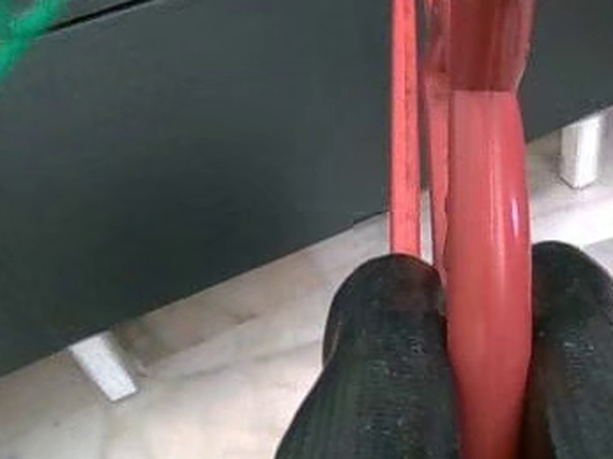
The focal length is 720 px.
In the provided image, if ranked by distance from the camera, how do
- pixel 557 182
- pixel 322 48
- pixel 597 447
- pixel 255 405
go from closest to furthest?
pixel 597 447 → pixel 322 48 → pixel 255 405 → pixel 557 182

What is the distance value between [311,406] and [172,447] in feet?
2.94

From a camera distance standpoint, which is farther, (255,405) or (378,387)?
(255,405)

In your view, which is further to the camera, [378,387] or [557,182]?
[557,182]

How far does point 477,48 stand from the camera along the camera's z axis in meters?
0.07

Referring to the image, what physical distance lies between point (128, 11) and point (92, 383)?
0.59 m

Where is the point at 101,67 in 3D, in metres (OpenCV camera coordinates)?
(-0.158, -0.127, 0.589)

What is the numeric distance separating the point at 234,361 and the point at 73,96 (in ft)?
1.59

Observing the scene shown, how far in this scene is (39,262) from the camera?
685 mm

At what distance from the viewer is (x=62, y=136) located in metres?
0.61

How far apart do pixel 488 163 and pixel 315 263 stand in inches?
39.51

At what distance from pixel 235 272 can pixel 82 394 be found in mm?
348

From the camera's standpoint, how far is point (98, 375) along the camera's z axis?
913 millimetres

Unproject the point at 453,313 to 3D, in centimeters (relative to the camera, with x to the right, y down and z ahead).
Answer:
(1.5, 0.8, 6.9)

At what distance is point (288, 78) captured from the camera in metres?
0.66

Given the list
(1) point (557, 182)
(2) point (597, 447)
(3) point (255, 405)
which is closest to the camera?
(2) point (597, 447)

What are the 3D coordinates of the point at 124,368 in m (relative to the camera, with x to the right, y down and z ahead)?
(-0.225, 0.174, 0.934)

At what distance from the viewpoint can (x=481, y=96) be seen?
0.07m

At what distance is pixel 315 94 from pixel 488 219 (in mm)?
621

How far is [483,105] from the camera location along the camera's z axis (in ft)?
0.23

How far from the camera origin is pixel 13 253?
66.9 cm

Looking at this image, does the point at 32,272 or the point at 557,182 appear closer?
the point at 32,272

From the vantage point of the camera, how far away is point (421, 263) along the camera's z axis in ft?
0.27
